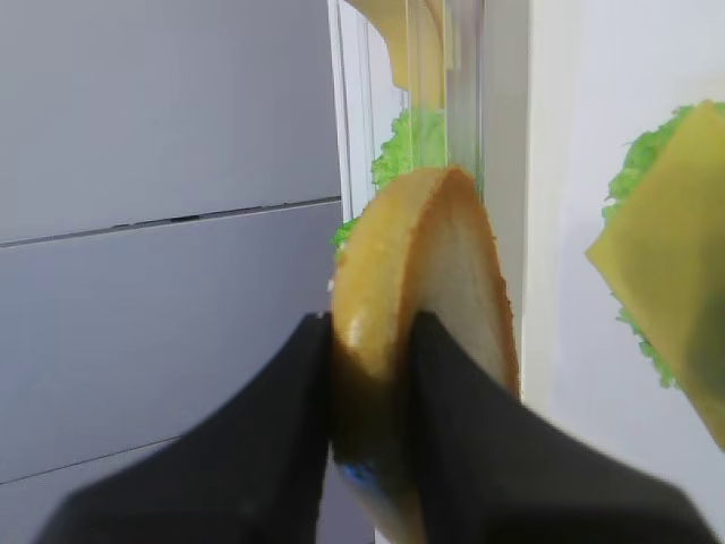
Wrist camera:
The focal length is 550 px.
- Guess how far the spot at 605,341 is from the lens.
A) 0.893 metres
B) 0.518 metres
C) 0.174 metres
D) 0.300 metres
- D) 0.300 metres
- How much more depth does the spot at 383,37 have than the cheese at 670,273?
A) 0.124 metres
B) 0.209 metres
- B) 0.209 metres
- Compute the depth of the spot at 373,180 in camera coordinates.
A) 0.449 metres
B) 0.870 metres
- A) 0.449 metres
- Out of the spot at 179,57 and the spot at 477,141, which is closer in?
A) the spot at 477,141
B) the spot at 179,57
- A) the spot at 477,141
